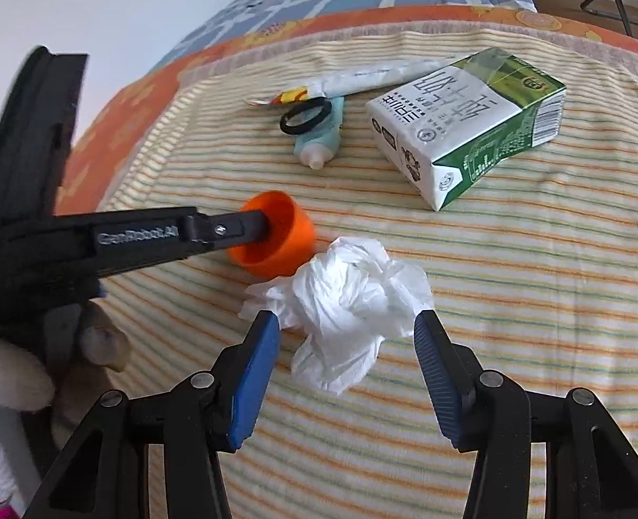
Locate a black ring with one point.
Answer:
(304, 116)

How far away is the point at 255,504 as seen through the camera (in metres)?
0.128

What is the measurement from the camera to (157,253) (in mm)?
107

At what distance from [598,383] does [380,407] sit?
104 mm

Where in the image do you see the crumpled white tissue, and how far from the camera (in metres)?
(348,300), 0.130 metres

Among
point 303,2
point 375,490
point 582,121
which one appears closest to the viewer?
point 375,490

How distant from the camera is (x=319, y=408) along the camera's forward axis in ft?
0.465

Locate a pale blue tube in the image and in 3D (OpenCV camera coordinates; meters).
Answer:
(322, 142), at (0.002, -0.074, 0.198)

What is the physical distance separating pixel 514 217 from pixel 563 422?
117 millimetres

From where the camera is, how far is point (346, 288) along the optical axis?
13.1cm

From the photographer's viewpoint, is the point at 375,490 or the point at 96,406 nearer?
the point at 96,406

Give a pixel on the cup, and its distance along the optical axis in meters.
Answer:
[280, 242], 0.168 meters

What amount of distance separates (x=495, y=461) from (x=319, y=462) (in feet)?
0.338

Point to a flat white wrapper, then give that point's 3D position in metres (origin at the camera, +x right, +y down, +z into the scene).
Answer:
(364, 77), at (0.033, -0.140, 0.219)

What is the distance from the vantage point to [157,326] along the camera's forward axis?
20.0 centimetres

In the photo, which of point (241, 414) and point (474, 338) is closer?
point (241, 414)

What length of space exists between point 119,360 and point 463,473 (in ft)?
0.519

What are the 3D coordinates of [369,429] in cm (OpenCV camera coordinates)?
(2.1, 7.6, 13.0)

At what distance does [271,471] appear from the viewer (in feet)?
0.440

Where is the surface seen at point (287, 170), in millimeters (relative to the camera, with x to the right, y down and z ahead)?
(-22, -61, 218)

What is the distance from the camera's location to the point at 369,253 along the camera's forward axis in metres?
0.137

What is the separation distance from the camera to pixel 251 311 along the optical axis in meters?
0.159
